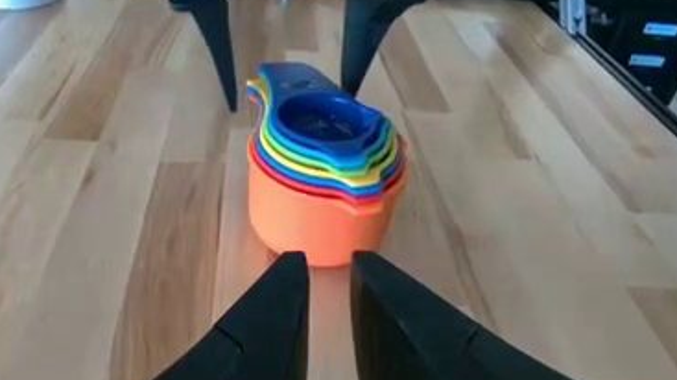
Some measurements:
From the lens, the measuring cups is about 285 mm away.
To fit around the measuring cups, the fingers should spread 81 mm.
